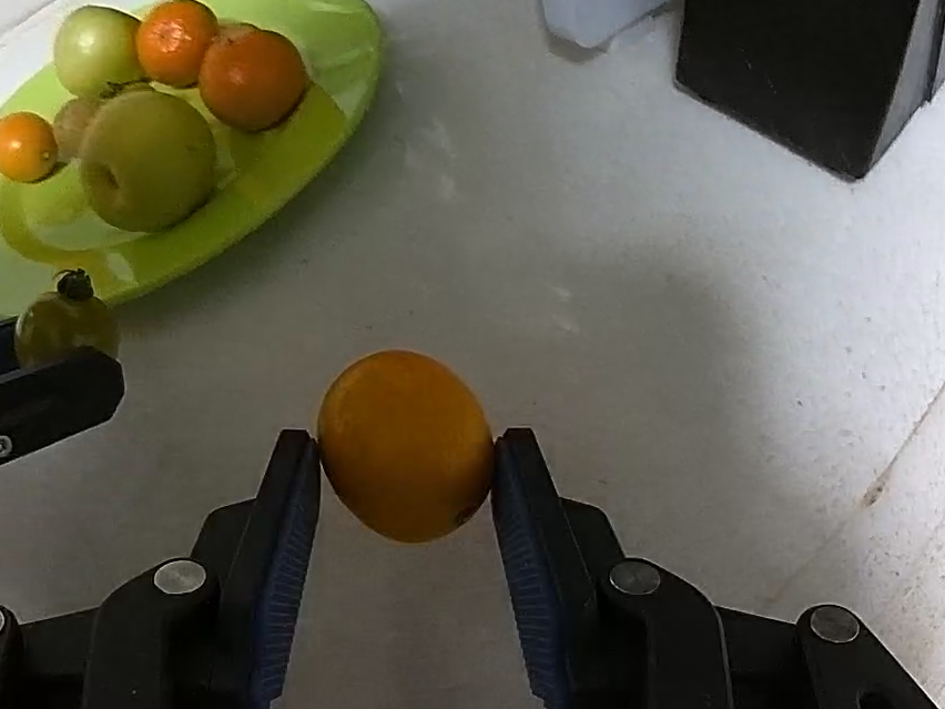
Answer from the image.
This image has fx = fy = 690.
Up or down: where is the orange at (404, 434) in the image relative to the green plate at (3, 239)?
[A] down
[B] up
A
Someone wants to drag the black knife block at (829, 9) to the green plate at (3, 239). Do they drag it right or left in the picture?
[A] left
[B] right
A
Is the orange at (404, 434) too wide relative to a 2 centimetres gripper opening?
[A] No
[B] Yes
B
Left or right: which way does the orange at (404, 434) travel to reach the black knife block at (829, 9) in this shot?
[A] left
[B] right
B
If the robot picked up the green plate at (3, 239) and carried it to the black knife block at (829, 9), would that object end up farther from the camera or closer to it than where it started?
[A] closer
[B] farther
A
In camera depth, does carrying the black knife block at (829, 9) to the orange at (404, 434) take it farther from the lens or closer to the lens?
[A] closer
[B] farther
A
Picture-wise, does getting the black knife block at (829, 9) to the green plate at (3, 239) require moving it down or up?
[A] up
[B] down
B
